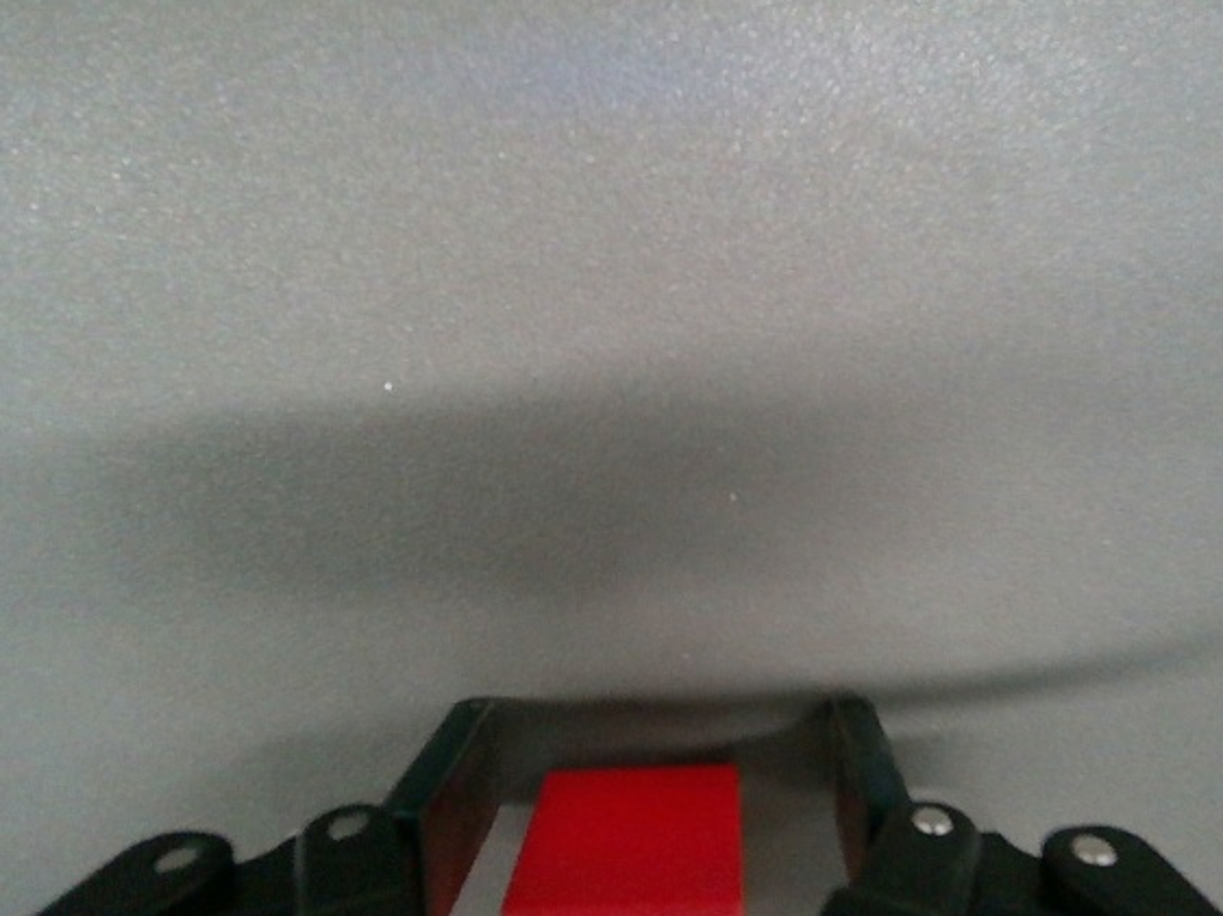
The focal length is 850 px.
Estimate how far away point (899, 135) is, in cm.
13.1
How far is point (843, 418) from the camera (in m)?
0.139
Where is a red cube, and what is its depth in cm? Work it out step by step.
Location: (625, 875)
Edges: (516, 869), (740, 869)
Span in pixels = 740 - 516 = 224 px
Actual span: about 3.3 cm
Distance = focal length * actual span / span in pixels = 850 * 3.3 / 224 = 12.5 cm
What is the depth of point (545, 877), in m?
0.123
